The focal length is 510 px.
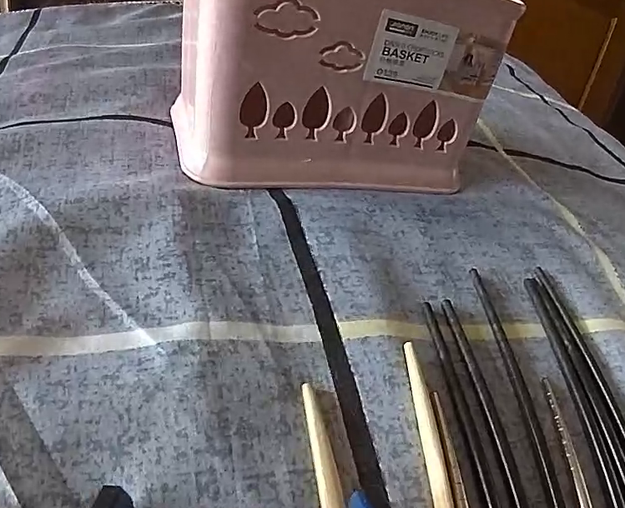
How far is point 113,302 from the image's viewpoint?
0.527 feet

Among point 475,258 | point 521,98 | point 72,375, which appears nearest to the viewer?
point 72,375

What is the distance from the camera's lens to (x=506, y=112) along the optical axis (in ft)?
1.327

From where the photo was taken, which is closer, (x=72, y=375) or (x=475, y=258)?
(x=72, y=375)

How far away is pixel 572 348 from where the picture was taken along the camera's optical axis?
192mm

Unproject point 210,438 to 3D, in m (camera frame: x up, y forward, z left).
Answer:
(-0.049, 0.129, 0.027)

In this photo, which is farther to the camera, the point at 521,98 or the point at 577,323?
the point at 521,98

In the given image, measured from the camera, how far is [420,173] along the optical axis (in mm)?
260

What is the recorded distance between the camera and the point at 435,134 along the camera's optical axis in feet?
0.820

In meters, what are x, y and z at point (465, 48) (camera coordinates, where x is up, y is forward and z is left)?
(0.097, 0.218, -0.072)

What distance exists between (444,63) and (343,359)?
14.7 centimetres

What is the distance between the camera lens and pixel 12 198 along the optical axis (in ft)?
0.626

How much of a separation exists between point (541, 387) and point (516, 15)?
166 mm

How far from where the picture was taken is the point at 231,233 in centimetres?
19.8

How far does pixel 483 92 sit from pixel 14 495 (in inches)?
9.97

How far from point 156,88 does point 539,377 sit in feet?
0.850

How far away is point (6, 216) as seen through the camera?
0.596 ft

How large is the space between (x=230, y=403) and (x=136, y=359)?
3.2 centimetres

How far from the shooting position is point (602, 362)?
0.193m

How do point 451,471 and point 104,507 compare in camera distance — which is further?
point 451,471

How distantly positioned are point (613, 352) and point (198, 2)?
0.229 metres

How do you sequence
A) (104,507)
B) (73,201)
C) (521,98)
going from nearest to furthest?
(104,507)
(73,201)
(521,98)

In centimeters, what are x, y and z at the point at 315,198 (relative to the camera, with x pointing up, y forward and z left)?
(2.5, 23.0, -0.2)
